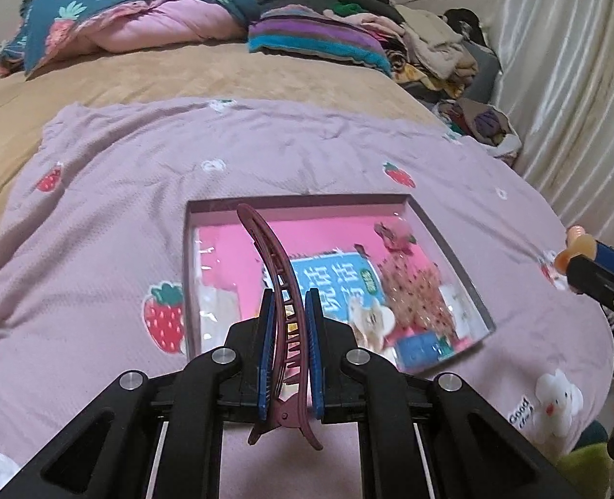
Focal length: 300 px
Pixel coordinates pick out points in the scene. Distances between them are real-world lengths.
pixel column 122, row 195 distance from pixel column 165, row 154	0.109 m
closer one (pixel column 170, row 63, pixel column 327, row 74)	pixel column 170, row 63
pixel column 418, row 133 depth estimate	0.661 m
